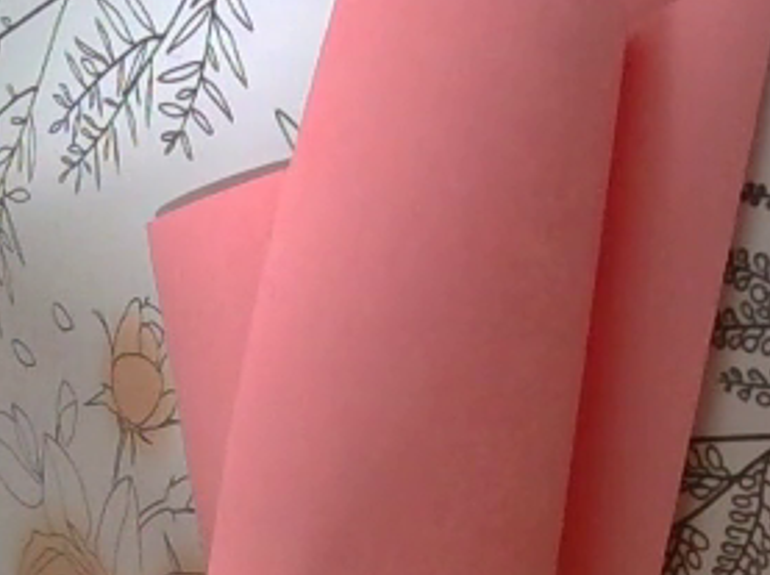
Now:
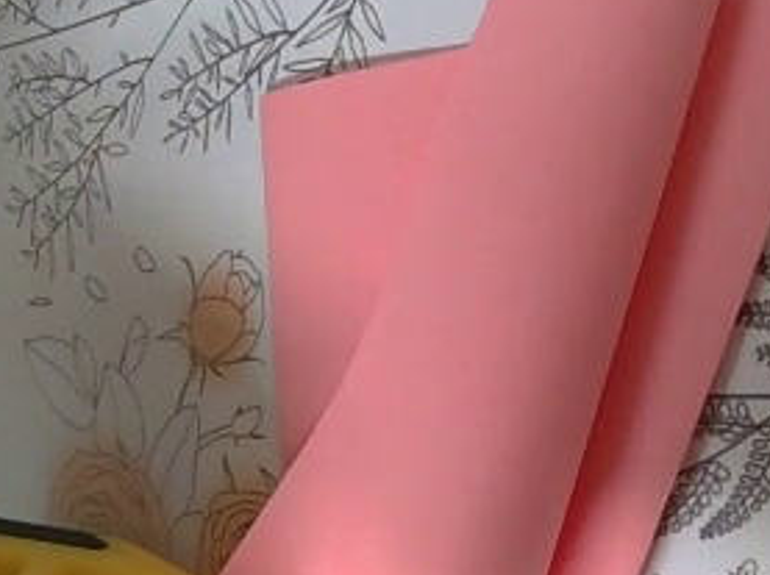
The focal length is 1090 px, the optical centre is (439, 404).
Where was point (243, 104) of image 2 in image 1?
[126, 126]
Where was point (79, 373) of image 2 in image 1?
[23, 446]
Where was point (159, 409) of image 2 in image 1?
[99, 483]
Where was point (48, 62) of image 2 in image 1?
out of view
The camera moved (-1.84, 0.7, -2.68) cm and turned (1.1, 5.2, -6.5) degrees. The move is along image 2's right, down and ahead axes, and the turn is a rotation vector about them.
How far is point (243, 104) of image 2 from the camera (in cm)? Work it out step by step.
Match in image 1: (126, 126)
Lens distortion: small
Corrected for the turn = (126, 126) rotated by (-1.1, -5.2, 6.5) degrees = (52, 100)
Disparity in x = 52 - 243 = -191 px
Pixels from centre = 52 - 439 = -387 px
Depth = (focal length * move right - pixels from centre * move ahead) / disparity = (1090 * (-1.84) - (-387) * (-2.68)) / (-191) = (-2005.6 - 1037.16) / (-191) = -3042.76 / (-191) = 15.9 cm
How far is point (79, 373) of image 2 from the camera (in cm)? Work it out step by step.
Match in image 1: (23, 446)
Lens distortion: small
Corrected for the turn = (23, 446) rotated by (-1.1, -5.2, 6.5) degrees = (-98, 414)
Disparity in x = -98 - 79 = -177 px
Pixels from centre = -98 - 439 = -537 px
Depth = (focal length * move right - pixels from centre * move ahead) / disparity = (1090 * (-1.84) - (-537) * (-2.68)) / (-177) = (-2005.6 - 1439.16) / (-177) = -3444.76 / (-177) = 19.5 cm
